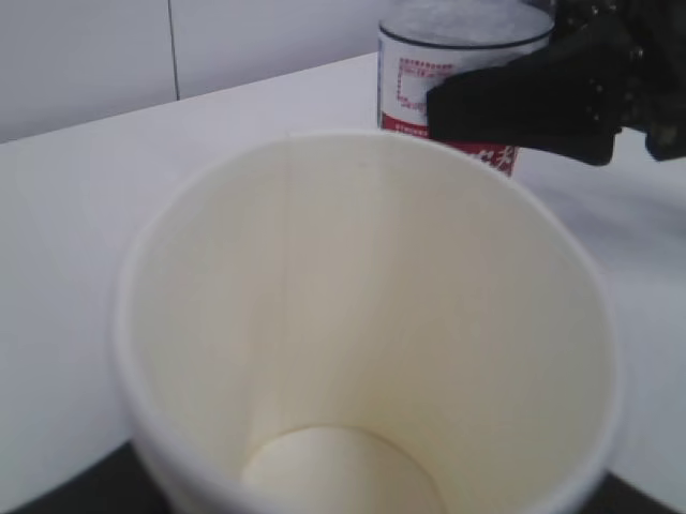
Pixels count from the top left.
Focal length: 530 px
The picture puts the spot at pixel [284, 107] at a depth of 45 cm.
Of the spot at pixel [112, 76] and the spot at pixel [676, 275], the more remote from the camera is the spot at pixel [112, 76].
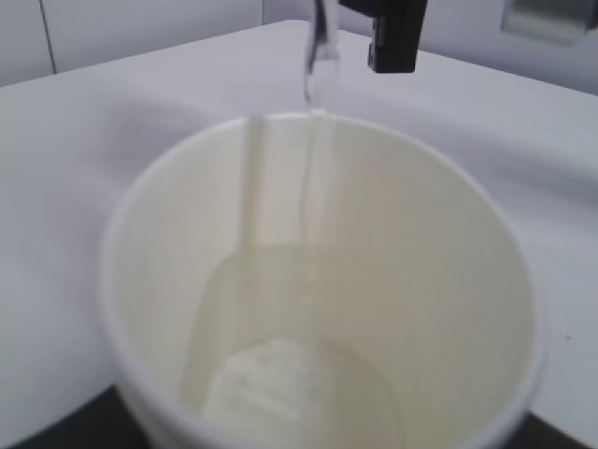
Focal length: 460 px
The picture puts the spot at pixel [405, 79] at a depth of 50 cm.
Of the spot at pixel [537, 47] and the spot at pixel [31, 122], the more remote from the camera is the spot at pixel [537, 47].
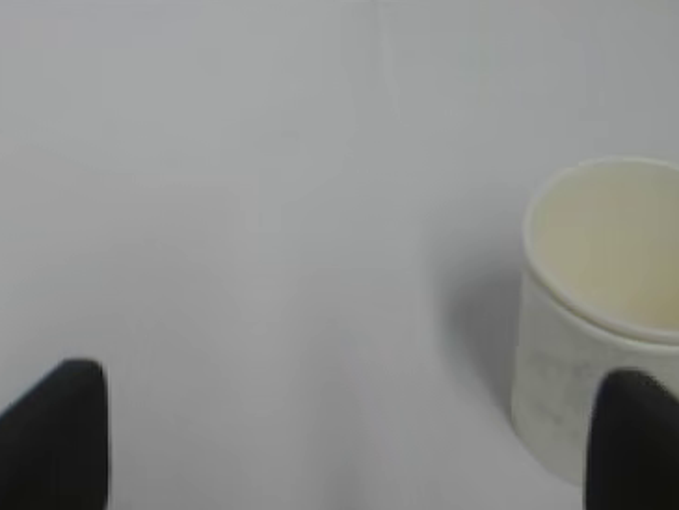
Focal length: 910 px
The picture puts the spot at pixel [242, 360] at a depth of 33 cm.
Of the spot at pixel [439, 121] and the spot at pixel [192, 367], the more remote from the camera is the spot at pixel [439, 121].
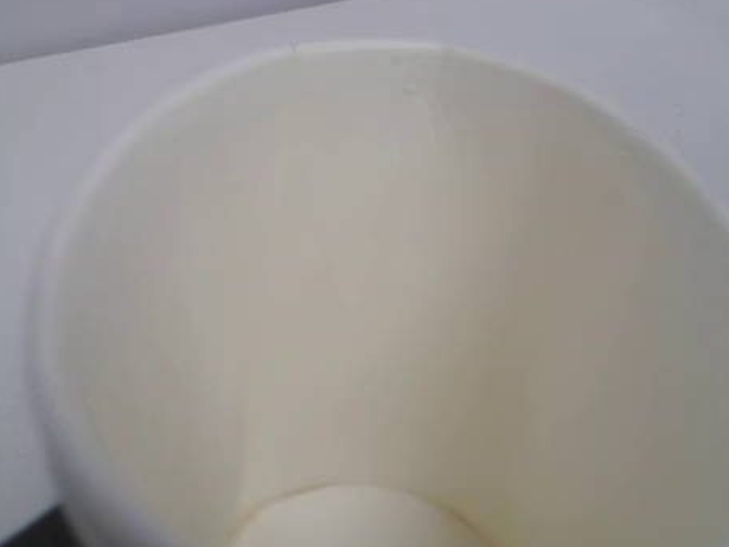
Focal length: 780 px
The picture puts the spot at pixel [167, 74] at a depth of 32 cm.
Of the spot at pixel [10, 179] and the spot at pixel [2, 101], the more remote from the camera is the spot at pixel [2, 101].
